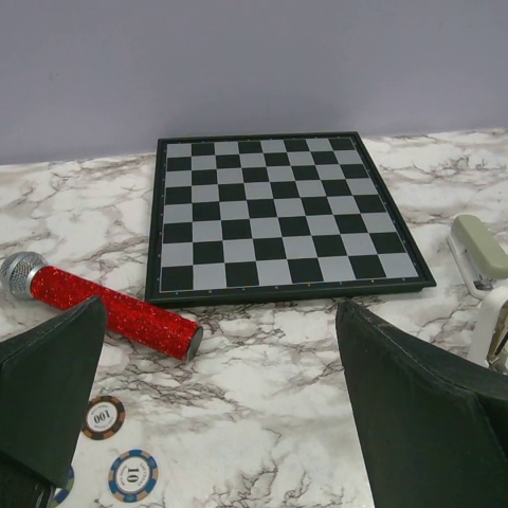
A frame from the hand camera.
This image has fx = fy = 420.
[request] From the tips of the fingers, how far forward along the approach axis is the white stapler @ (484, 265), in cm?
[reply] Roughly 19.6 centimetres.
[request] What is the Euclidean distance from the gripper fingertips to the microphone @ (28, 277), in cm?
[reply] Roughly 35.0 centimetres.
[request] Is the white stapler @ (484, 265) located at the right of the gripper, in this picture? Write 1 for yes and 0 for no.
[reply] 1
